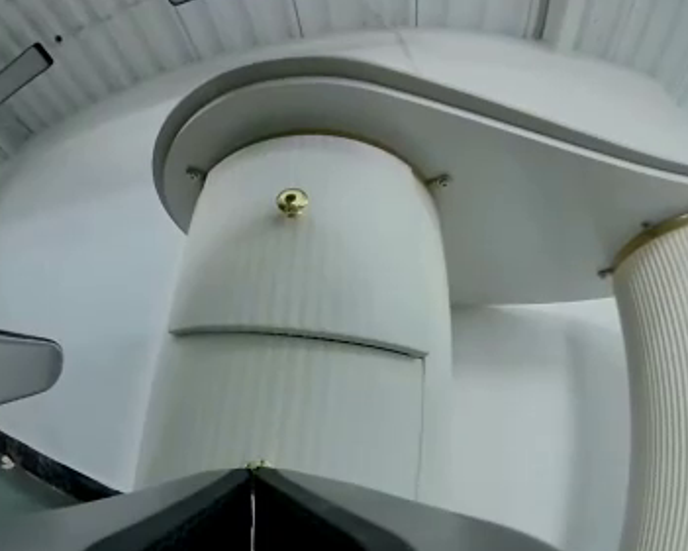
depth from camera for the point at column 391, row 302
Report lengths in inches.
9.7 in
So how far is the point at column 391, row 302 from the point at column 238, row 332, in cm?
12.7 cm
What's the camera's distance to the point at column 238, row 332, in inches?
8.8 in
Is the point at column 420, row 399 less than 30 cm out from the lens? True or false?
true
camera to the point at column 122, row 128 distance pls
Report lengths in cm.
145.1 cm
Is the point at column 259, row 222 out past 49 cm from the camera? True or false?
false
